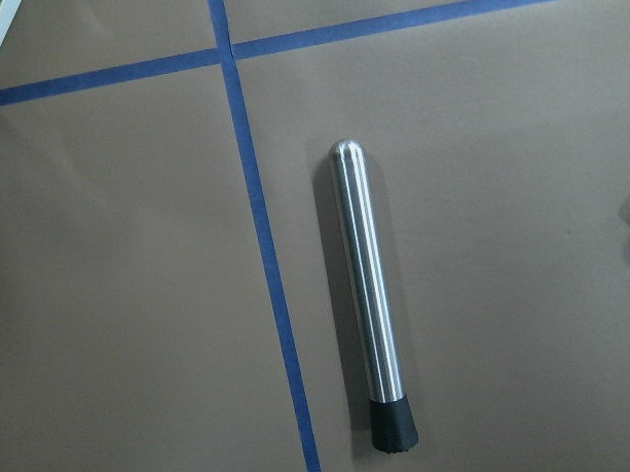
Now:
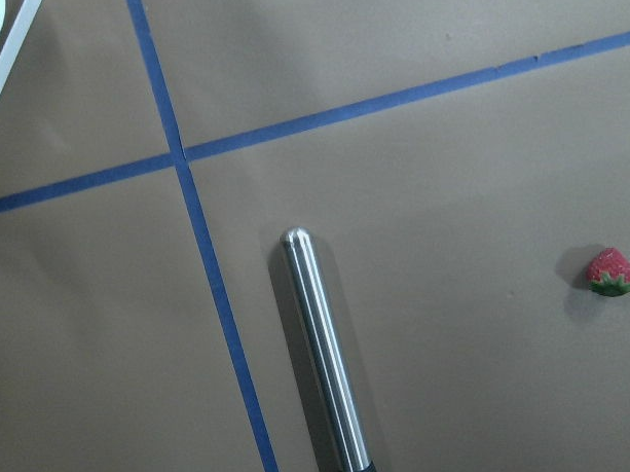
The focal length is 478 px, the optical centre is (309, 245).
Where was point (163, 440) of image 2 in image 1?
[190, 356]
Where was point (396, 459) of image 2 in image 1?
[428, 396]
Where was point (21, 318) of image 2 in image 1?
[48, 215]
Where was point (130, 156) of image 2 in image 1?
[173, 48]
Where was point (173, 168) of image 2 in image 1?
[218, 65]
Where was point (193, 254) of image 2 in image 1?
[234, 162]
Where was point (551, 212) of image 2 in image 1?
[621, 148]
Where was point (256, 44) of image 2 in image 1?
out of view
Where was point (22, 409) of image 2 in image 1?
[45, 312]
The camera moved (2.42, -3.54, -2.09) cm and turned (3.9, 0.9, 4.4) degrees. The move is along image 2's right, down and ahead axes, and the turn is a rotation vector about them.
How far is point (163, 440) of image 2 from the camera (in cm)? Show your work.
Match in image 1: (190, 356)
Lens distortion: small
Without the rotation = (190, 356) rotated by (-3.9, -0.9, -4.4) degrees = (190, 401)
Disparity in y = 401 - 440 = -39 px
Pixels from centre = 401 - 245 = 156 px
Depth = (focal length × move down - pixels from centre × move ahead) / disparity = (478 × (-3.54) - 156 × (-2.09)) / (-39) = (-1692.12 - (-326.04)) / (-39) = -1366.08 / (-39) = 35.0 cm
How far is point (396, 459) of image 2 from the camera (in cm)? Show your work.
Match in image 1: (428, 396)
Lens distortion: small
Without the rotation = (428, 396) rotated by (-3.9, -0.9, -4.4) degrees = (435, 422)
Disparity in x = 435 - 396 = 39 px
Pixels from centre = 435 - 309 = 126 px
Depth = (focal length × move right - pixels from centre × move ahead) / disparity = (478 × 2.42 - 126 × (-2.09)) / 39 = (1156.76 - (-263.34)) / 39 = 1420.1 / 39 = 36.4 cm
